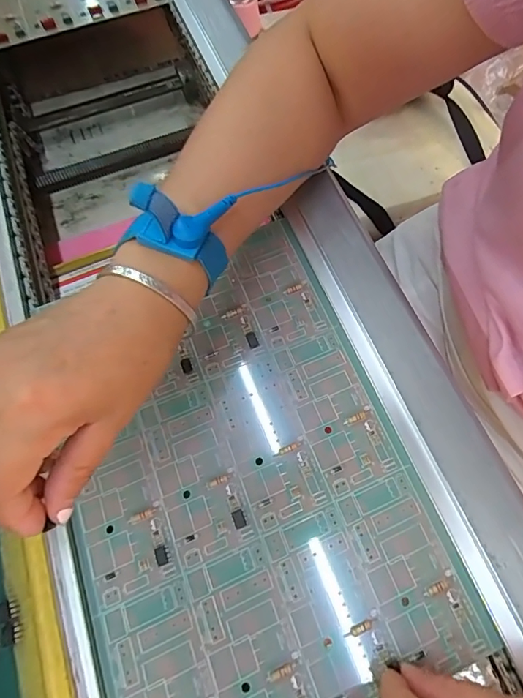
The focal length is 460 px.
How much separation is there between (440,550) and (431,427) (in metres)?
0.065

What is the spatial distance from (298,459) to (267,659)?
0.317ft

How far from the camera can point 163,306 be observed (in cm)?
23.1

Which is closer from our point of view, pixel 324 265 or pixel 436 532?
pixel 436 532

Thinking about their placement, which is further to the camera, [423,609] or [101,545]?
[101,545]

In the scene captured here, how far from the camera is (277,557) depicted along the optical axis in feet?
0.866

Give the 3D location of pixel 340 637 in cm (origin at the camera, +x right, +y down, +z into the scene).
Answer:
(4.2, 14.5, 24.8)

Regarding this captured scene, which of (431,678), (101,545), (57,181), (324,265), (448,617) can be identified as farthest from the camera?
(57,181)

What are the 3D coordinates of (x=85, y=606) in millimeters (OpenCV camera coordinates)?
(-89, 131, 265)

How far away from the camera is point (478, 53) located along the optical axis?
0.258 m

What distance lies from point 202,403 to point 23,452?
118 millimetres

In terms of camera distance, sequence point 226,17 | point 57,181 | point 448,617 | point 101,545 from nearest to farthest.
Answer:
1. point 448,617
2. point 101,545
3. point 226,17
4. point 57,181

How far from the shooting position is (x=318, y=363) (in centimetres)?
29.8

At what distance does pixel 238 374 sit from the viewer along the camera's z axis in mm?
300

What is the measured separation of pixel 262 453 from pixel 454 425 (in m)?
0.114

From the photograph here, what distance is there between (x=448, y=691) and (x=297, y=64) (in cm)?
33.6

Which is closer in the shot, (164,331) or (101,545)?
(164,331)

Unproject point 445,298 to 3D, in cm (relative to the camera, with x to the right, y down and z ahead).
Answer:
(17.8, -4.9, 42.7)

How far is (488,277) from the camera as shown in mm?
329

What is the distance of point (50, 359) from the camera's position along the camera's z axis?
200 millimetres

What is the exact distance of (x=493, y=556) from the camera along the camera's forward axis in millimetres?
243

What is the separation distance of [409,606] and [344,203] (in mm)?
254

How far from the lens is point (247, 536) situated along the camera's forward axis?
0.269 m
